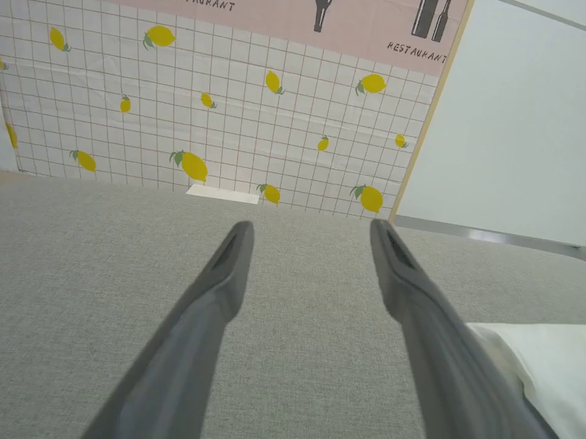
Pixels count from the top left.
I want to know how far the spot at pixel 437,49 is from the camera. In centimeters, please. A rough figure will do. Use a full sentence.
Seen from the camera, the spot at pixel 437,49 lies at a depth of 80 cm.
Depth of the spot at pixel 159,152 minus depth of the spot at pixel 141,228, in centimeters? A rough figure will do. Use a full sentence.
The distance from the camera to the spot at pixel 159,152 exceeds that to the spot at pixel 141,228 by 58 cm.
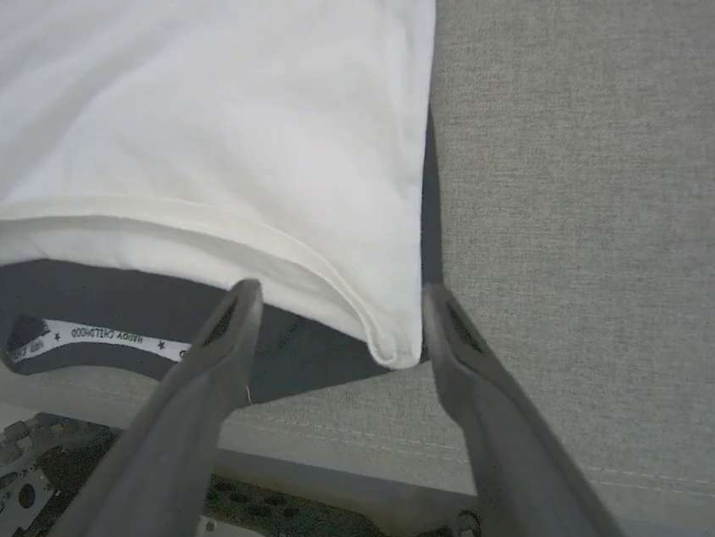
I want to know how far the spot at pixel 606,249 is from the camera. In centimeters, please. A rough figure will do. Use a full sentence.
Seen from the camera, the spot at pixel 606,249 lies at a depth of 15 cm.
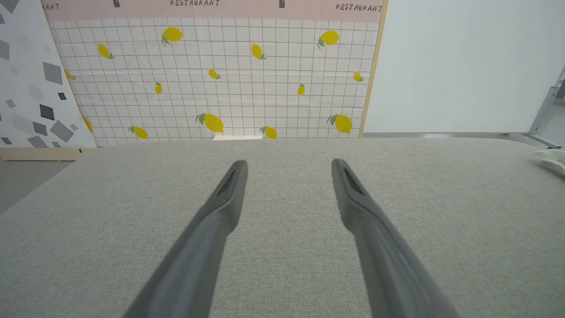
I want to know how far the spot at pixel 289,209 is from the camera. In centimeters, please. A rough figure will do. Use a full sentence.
Seen from the camera, the spot at pixel 289,209 lies at a depth of 29 cm.
